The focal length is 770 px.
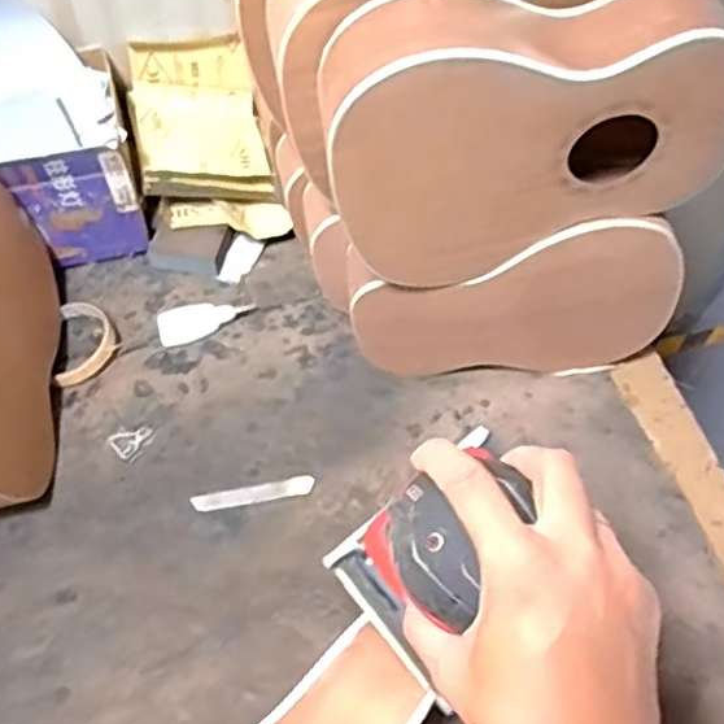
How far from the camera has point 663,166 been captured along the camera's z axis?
0.51 metres

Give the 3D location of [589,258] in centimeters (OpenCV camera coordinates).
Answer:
(17.5, -7.9, 58.9)

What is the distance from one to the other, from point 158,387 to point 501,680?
1.614 feet

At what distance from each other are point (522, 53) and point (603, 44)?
0.05 m

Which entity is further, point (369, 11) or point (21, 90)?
point (21, 90)

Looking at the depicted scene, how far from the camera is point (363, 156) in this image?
473 millimetres

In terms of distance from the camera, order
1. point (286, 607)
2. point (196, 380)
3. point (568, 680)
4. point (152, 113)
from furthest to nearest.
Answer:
point (152, 113) > point (196, 380) > point (286, 607) > point (568, 680)

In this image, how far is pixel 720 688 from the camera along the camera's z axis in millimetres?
569

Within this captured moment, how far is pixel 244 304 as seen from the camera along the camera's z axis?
0.77 metres

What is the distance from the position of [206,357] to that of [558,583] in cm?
49.8

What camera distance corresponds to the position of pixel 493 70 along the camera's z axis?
0.44 meters

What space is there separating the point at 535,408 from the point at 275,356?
0.25 meters

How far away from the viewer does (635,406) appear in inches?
28.15

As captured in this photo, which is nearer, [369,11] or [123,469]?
[369,11]

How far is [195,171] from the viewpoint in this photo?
76.7 cm

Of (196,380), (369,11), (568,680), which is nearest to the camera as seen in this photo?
(568,680)

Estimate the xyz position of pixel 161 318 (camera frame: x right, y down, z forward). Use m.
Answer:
(-0.194, -0.042, 0.753)

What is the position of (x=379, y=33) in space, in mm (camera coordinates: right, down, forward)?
(10, -189, 443)

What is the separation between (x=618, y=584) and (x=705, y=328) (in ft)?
5.13

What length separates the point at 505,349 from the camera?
704mm

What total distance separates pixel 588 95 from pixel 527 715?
1.125 ft

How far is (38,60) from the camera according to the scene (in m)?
0.74

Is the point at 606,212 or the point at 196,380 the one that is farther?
the point at 196,380
